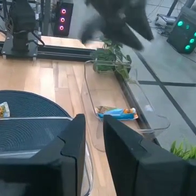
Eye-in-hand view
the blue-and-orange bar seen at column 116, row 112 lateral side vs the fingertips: Right
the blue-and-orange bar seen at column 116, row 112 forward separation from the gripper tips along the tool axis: 0.37 m
